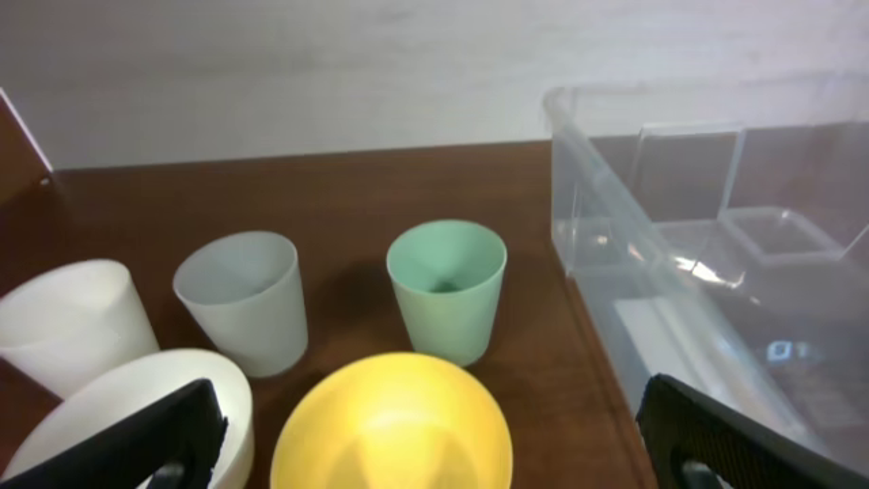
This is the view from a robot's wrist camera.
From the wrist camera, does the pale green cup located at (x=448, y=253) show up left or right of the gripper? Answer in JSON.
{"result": "right"}
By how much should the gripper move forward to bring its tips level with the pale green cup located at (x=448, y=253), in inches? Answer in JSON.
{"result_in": 8.7}
